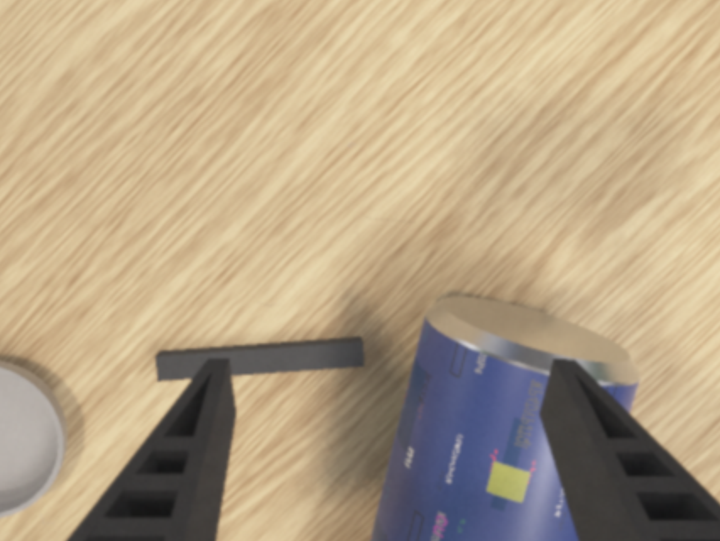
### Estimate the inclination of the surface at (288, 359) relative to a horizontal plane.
roughly 0 degrees

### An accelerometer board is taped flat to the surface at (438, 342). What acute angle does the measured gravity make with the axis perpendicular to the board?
roughly 72 degrees

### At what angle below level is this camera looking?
roughly 77 degrees

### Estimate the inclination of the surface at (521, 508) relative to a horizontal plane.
roughly 7 degrees

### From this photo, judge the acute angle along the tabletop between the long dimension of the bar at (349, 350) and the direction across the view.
roughly 3 degrees

